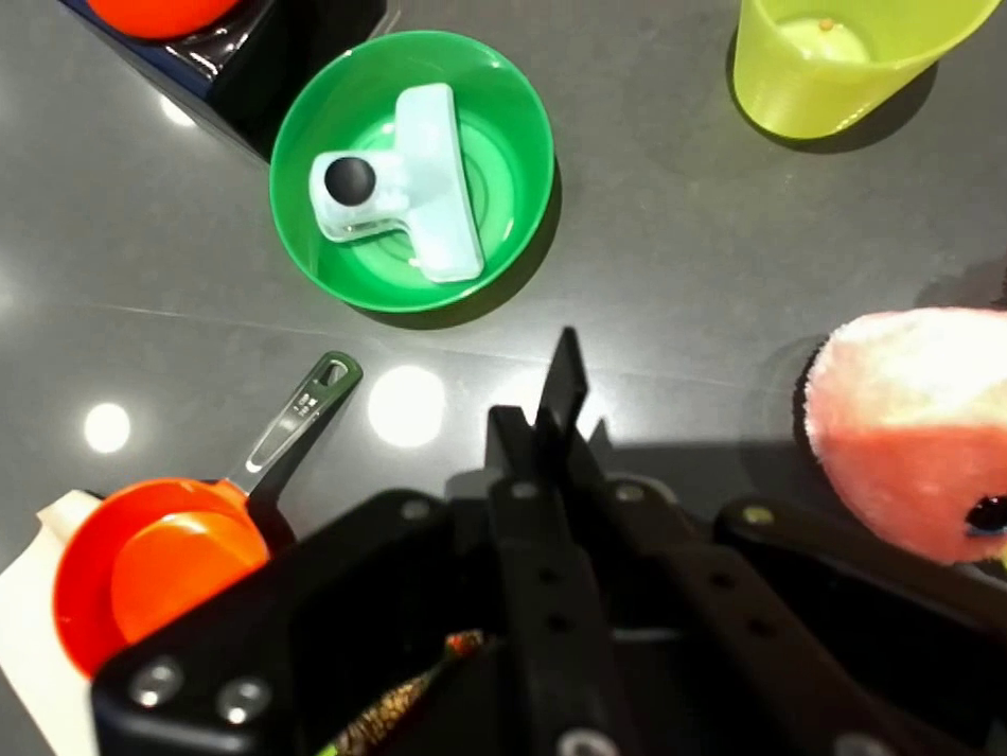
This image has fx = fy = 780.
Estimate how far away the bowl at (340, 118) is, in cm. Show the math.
True size ~ 12.2 cm
Edge pixels: (270, 171), (552, 171)
Apparent size = 552 - 270 = 282 px
Distance from the camera = focal length * true size / apparent size = 780 * 12.2 / 282 = 33.7 cm
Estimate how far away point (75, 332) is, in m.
0.415
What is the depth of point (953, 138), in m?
0.316
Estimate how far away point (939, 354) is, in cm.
25.4
